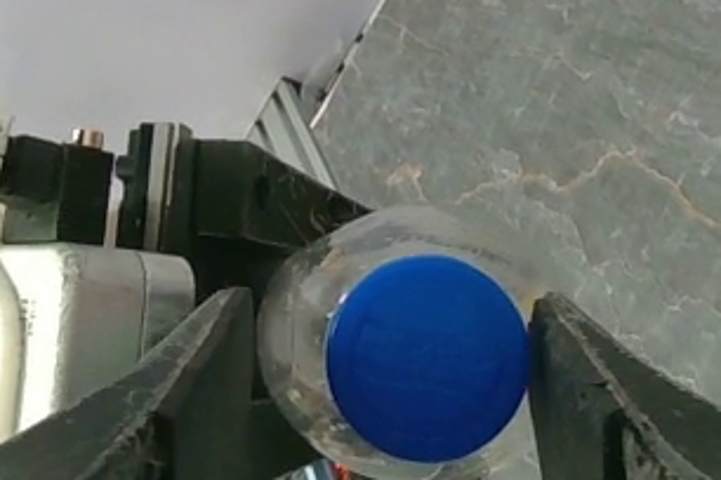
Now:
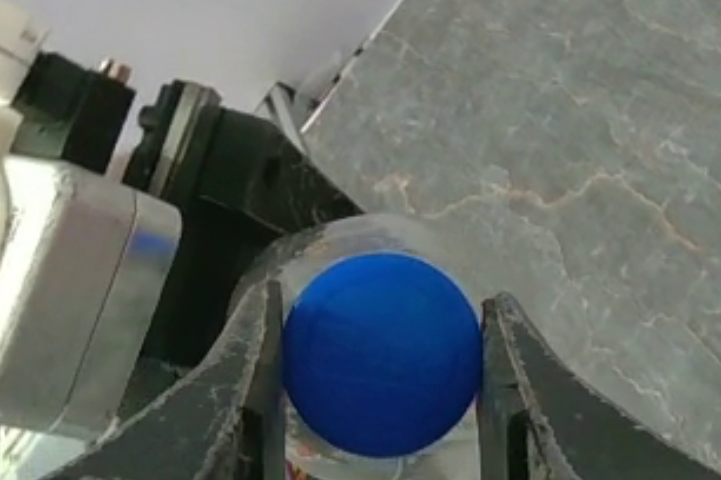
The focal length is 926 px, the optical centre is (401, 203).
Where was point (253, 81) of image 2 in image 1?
[257, 80]
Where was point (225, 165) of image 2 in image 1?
moved
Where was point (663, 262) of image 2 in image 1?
[684, 241]
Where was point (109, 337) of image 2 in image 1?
moved
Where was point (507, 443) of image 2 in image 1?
on the gripper
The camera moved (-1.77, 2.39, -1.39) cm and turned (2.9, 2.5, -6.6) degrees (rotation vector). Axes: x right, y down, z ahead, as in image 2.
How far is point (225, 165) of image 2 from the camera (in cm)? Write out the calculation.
In image 1: it moved, so can't triangulate
Depth by eye ≈ 20.4 cm
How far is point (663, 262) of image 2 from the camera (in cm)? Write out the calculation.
In image 1: (684, 241)
Lens distortion: small
Without the rotation = (684, 241) rotated by (-2.9, -2.5, 6.6) degrees = (633, 317)
Disparity in y = 317 - 262 = 55 px
Pixels from centre = 317 - 203 = 114 px
Depth = (focal length * move down - pixels from centre * move ahead) / disparity = (926 * 2.39 - 114 * (-1.39)) / 55 = (2213.14 - (-158.46)) / 55 = 2371.6 / 55 = 43.1 cm
